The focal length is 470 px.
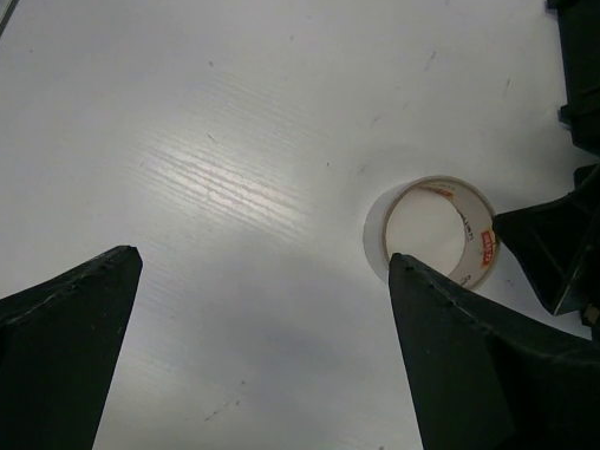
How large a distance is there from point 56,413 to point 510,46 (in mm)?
395

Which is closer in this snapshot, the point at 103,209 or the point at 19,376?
the point at 19,376

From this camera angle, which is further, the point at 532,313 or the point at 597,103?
the point at 532,313

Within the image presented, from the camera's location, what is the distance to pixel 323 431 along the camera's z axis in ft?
1.148

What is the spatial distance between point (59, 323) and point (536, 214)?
261 mm

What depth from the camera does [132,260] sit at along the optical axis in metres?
0.149

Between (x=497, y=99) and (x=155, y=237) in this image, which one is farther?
(x=497, y=99)

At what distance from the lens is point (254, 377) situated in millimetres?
345

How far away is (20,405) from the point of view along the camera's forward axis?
0.083m

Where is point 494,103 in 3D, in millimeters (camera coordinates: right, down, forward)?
(153, -96, 367)

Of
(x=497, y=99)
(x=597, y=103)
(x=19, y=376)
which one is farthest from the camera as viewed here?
(x=497, y=99)

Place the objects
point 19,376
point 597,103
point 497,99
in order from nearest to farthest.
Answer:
point 19,376 < point 597,103 < point 497,99

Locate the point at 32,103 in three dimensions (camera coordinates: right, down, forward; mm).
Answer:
(-199, -90, 331)

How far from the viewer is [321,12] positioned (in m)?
0.354

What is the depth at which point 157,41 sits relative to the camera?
1.118 feet

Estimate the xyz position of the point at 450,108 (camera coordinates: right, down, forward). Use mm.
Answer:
(117, -91, 363)

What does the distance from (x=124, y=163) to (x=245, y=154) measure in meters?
0.090

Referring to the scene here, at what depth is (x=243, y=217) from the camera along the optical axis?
13.61 inches

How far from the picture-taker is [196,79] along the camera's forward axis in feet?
1.127

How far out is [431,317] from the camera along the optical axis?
11.0 cm

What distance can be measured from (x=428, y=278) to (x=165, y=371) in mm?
273

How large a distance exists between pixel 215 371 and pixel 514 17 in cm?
36.1

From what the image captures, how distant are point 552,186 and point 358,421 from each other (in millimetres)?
236
